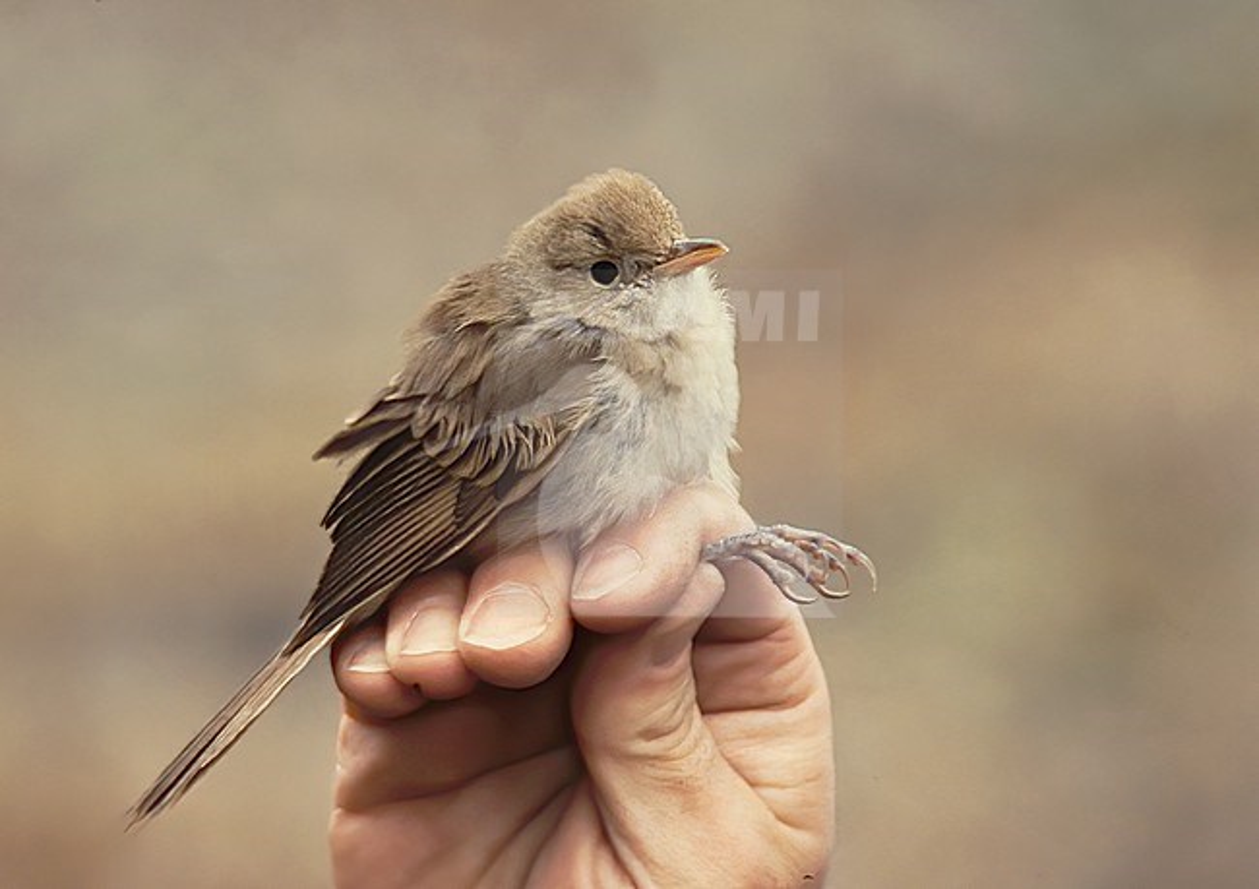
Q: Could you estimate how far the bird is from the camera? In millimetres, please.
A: 306 mm
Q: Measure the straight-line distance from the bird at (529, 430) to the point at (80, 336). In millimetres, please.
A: 75 mm
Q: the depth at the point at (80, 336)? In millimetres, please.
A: 317 mm
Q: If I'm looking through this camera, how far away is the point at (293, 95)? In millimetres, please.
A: 304 mm
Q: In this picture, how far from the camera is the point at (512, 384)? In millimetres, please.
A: 310 mm
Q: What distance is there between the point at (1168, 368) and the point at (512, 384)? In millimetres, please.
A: 104 mm
